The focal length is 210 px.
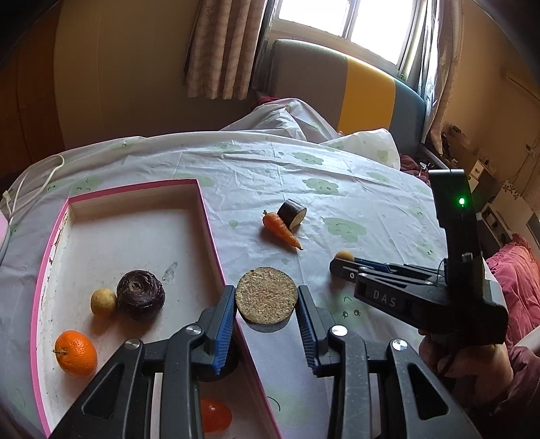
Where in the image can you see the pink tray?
(209, 236)

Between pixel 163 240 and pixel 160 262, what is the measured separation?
28mm

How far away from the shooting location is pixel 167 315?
0.15 meters

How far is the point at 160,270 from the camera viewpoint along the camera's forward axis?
0.18 meters

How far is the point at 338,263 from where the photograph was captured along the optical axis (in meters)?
0.20

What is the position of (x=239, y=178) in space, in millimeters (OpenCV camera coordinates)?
(-39, -87, 308)

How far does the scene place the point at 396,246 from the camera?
0.27 meters

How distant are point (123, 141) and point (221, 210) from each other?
0.27m

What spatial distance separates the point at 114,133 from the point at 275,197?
134.8cm

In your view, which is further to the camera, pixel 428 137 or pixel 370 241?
pixel 428 137

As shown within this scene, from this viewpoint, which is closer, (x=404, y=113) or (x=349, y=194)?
(x=349, y=194)

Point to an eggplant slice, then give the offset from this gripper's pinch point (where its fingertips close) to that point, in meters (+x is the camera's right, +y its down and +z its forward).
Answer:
(267, 297), offset (0.001, -0.001, -0.020)

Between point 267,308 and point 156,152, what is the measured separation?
1.126ft

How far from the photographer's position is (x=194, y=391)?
0.05m

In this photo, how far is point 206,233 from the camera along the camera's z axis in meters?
0.20

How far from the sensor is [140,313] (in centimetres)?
13.1

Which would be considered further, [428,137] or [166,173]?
[428,137]

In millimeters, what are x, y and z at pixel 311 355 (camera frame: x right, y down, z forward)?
(19, 49, 73)

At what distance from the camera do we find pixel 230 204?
0.27 m
